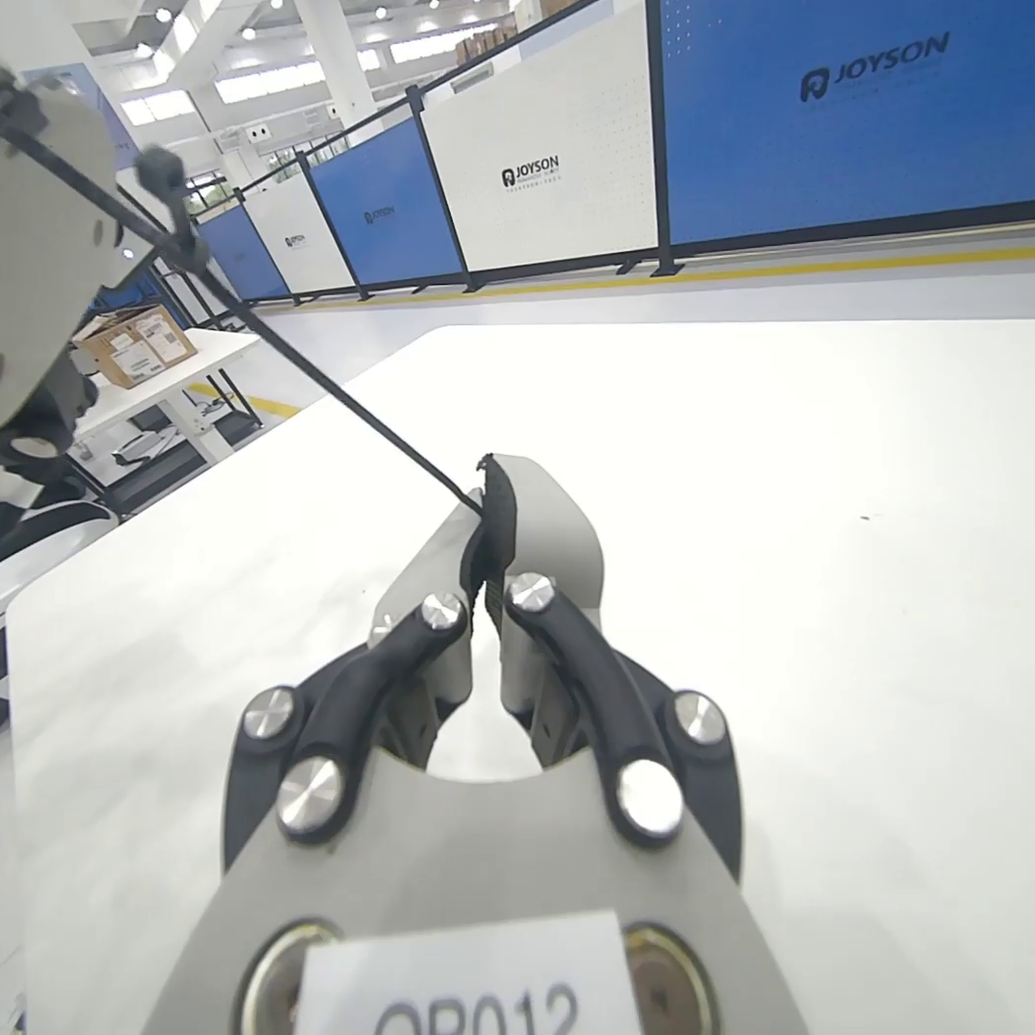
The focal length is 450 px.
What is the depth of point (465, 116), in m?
2.33
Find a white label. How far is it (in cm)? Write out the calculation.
Position in the image: (555, 975)
Edge pixels: (304, 973), (627, 973)
Span in the image = 627 - 304 = 323 px
True span ≈ 3.3 cm
Depth = focal length * true span / span in the image = 450 * 3.3 / 323 = 4.6 cm
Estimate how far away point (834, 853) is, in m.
0.14
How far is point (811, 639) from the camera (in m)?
0.19
